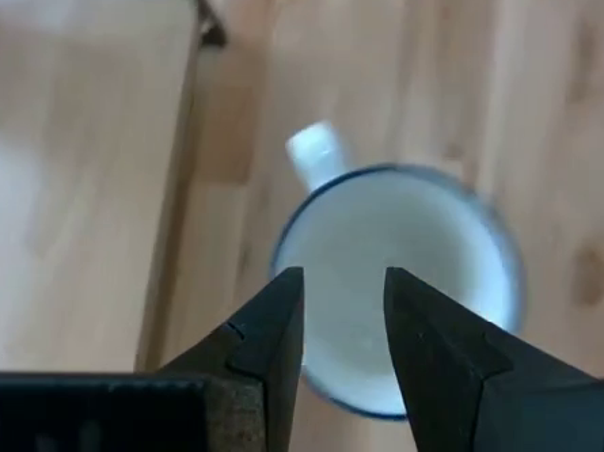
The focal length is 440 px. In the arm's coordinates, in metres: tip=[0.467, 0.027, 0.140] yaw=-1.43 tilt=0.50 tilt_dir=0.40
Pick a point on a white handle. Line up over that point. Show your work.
White handle: at (314, 147)
Where the gripper would land: (357, 283)
Offset right in the picture: about -0.016 m
Offset up in the picture: about 0.052 m
Picture right, in the arm's axes = (cos(yaw), sin(yaw)) = (cos(-1.43), sin(-1.43)) = (0.140, -0.990)
Picture up, in the arm's axes = (-sin(yaw), cos(yaw)) = (0.990, 0.140)
Move = offset right * picture right + offset up * picture up = -0.016 * (0.140, -0.990) + 0.052 * (0.990, 0.140) = (0.049, 0.023) m
New position = tip + move = (0.467, 0.027) + (0.049, 0.023) = (0.516, 0.050) m
Length of the move = sqrt(0.049^2 + 0.023^2) = 0.054 m
Lined up already (within 0.02 m)? 0.054 >= 0.02, so no
